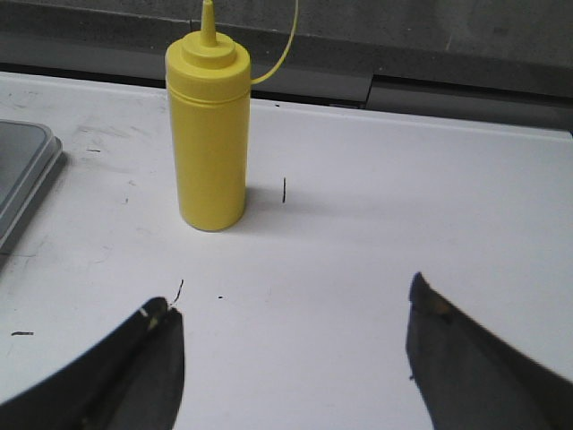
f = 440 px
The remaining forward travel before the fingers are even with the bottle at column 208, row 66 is 22 cm.
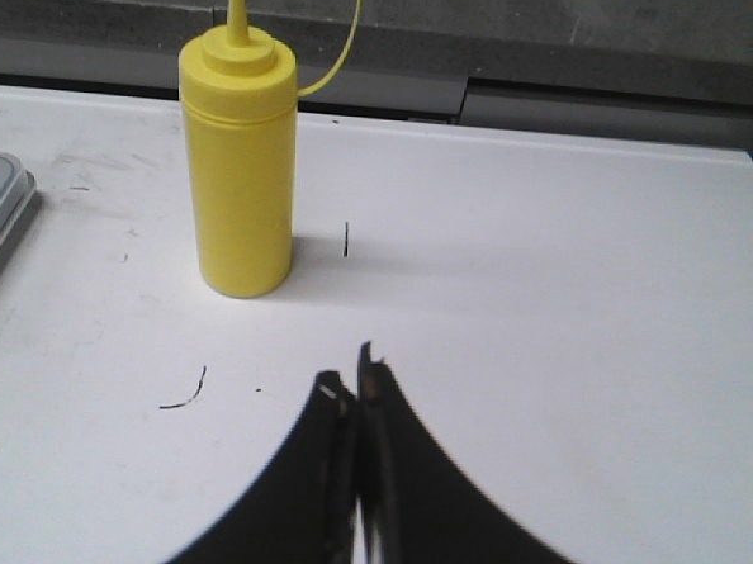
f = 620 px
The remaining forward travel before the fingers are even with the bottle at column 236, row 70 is 22 cm.
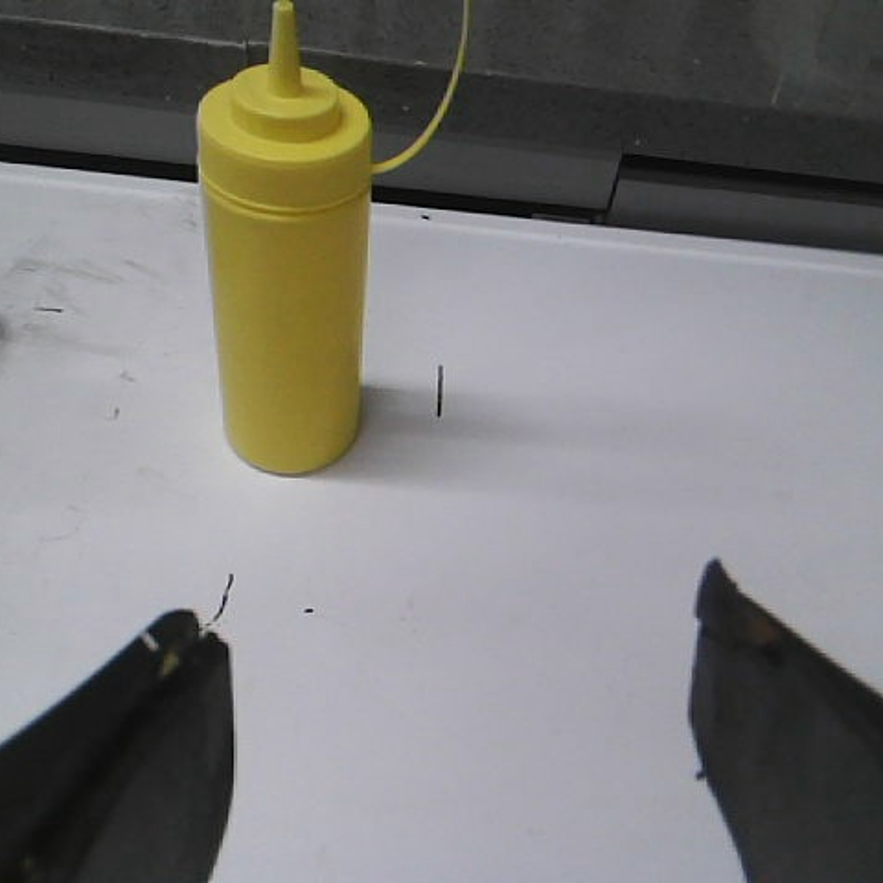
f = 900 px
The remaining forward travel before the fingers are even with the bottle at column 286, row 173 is 22 cm.
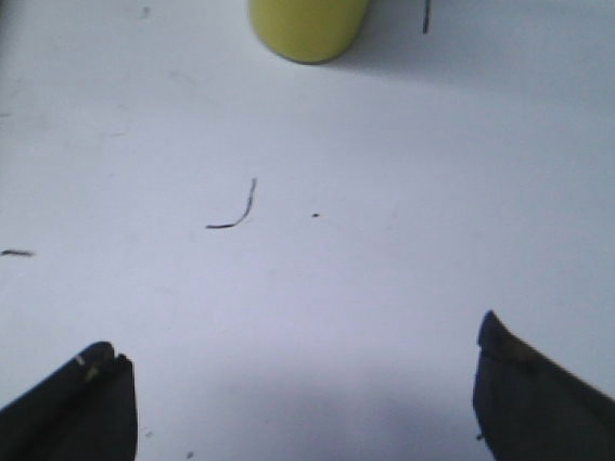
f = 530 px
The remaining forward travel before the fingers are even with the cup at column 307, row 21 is 18 cm.
